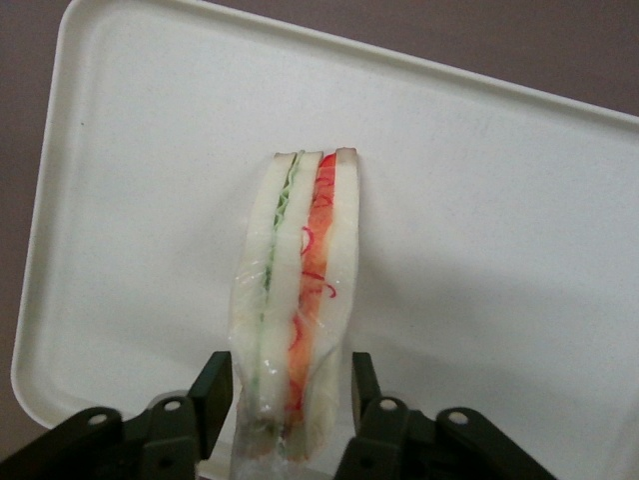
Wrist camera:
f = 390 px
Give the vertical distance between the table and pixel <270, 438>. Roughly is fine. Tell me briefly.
Relative to the table, the height of pixel <270, 438> is 10 centimeters.

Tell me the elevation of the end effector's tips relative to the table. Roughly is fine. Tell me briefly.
The fingertips are 7 centimeters off the table.

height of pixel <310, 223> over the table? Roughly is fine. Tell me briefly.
Relative to the table, the height of pixel <310, 223> is 4 centimeters.

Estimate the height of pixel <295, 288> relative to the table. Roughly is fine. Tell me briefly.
Relative to the table, the height of pixel <295, 288> is 7 centimeters.

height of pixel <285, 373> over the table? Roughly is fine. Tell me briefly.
Measured up from the table, pixel <285, 373> is at 9 centimeters.

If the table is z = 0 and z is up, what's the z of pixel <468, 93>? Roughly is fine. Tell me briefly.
Measured up from the table, pixel <468, 93> is at 0 centimeters.

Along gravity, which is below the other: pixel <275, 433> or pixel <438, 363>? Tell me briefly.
Of pixel <275, 433> and pixel <438, 363>, pixel <438, 363> is lower.

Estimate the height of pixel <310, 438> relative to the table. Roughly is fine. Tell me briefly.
Pixel <310, 438> is 9 centimeters above the table.

